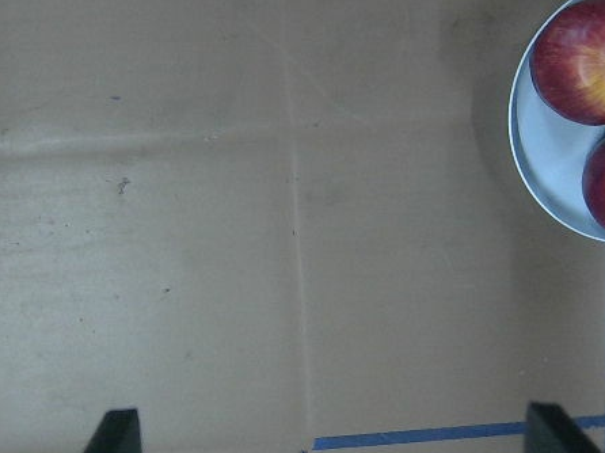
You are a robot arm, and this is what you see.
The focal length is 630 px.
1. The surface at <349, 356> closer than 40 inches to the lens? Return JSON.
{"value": true}
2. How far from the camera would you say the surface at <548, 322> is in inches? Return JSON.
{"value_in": 18.7}
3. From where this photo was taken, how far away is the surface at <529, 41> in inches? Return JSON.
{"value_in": 17.1}
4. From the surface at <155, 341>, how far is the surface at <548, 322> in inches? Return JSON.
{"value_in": 11.5}
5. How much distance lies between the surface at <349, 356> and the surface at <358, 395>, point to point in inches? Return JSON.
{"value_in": 1.3}
